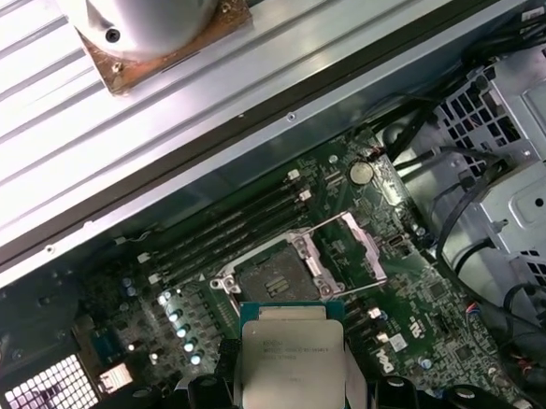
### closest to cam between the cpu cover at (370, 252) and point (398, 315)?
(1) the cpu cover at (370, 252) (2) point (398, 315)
(1) the cpu cover at (370, 252)

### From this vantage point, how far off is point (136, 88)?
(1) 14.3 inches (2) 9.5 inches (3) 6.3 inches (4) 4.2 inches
(1) 14.3 inches

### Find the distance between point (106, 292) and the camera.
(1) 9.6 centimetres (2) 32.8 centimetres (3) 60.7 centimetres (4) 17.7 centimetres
(2) 32.8 centimetres

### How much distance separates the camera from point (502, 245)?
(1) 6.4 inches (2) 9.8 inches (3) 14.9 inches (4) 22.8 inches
(2) 9.8 inches

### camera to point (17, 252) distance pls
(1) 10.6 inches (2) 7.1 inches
(2) 7.1 inches

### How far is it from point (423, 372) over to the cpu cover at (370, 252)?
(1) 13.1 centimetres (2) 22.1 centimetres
(1) 13.1 centimetres

